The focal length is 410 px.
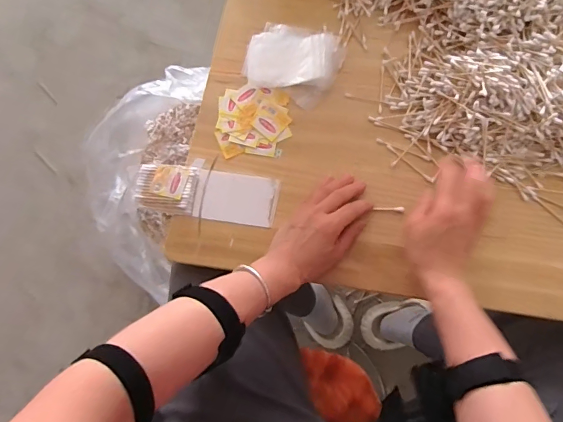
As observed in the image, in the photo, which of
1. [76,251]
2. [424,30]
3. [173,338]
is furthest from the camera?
[76,251]

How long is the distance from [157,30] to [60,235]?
0.595m

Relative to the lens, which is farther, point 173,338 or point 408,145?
point 408,145

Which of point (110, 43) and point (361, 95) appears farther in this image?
point (110, 43)

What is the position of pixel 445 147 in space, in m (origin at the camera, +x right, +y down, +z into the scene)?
(0.201, -0.078, 0.478)

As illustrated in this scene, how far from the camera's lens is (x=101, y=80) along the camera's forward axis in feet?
3.708

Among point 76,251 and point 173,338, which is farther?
point 76,251

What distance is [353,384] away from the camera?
51.5cm

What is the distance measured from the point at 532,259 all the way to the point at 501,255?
3.7 centimetres

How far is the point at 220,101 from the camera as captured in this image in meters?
0.542

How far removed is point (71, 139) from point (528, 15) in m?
1.084

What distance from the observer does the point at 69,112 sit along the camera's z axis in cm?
116.8

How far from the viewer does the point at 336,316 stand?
33.05 inches

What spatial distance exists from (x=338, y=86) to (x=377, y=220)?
0.594 ft

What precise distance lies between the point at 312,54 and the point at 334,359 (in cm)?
38.6

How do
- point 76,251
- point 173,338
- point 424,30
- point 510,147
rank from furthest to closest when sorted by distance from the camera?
1. point 76,251
2. point 424,30
3. point 510,147
4. point 173,338

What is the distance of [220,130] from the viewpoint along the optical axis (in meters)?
0.532

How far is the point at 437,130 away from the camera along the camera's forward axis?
47.9cm

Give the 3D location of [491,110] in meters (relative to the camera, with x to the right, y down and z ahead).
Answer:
(0.250, -0.120, 0.454)

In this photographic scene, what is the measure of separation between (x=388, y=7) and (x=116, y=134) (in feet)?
2.070

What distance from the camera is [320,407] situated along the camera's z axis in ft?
1.672

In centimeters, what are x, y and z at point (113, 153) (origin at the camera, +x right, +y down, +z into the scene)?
(-33.3, -11.8, 87.7)

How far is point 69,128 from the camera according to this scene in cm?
114.9
